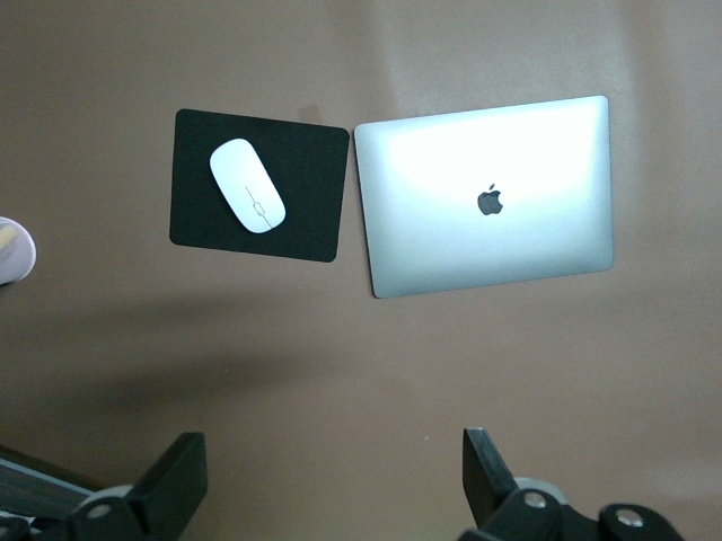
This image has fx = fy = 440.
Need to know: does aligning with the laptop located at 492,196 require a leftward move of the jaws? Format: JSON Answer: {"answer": false}
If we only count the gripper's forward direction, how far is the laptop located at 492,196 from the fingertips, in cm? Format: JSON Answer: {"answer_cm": 37.8}
